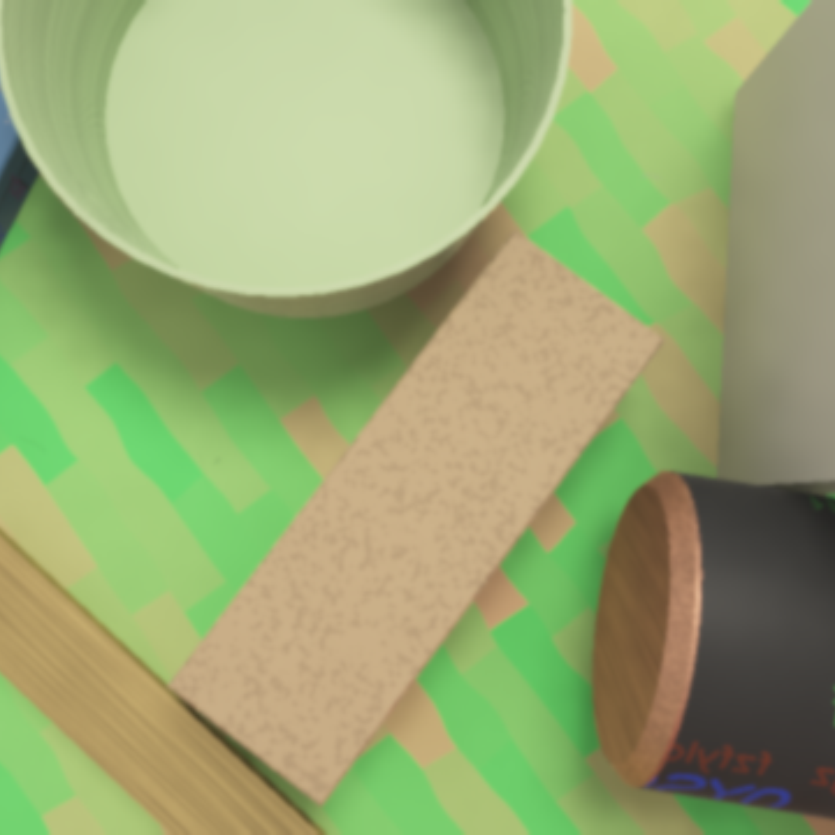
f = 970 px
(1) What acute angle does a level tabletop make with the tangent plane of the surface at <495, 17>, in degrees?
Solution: 83
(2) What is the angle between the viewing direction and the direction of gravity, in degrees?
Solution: 6
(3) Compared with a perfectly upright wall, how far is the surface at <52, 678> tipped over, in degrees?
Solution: 90
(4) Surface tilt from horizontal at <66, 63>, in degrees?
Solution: 83
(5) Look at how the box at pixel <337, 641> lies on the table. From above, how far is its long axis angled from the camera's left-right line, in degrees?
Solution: 53
